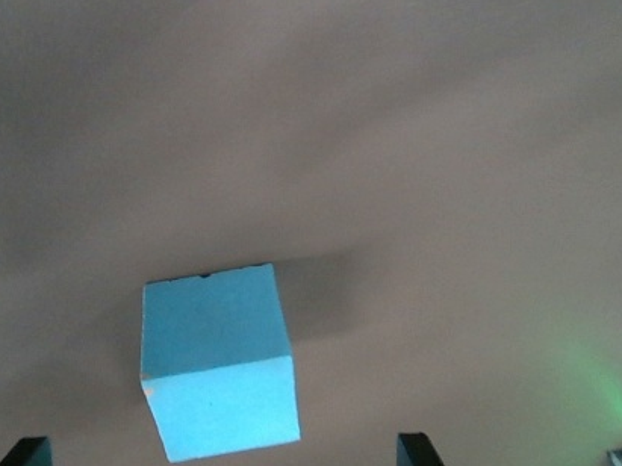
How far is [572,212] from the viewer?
0.29 m

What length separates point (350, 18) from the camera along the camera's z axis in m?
0.22

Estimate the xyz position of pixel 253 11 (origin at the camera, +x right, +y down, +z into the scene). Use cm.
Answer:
(-2.1, -7.9, 20.7)

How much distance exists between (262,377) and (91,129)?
12.0 centimetres

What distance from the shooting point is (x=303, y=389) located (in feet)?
1.11

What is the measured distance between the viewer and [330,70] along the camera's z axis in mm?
226

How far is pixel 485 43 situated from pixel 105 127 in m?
0.15

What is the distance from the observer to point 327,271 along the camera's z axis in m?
0.29

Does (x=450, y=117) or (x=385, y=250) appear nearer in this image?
(x=450, y=117)

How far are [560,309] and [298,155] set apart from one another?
0.18m

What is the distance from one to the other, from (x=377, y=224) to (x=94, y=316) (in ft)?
0.47

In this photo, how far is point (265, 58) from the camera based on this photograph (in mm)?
218

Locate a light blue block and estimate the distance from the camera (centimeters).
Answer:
[221, 363], 23.3 centimeters

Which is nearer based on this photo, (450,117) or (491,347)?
(450,117)

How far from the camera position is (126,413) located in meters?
0.32

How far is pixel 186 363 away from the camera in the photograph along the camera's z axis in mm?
234

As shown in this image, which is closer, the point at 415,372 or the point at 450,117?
the point at 450,117

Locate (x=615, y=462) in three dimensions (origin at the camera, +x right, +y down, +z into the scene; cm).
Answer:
(22.1, 16.7, 44.2)
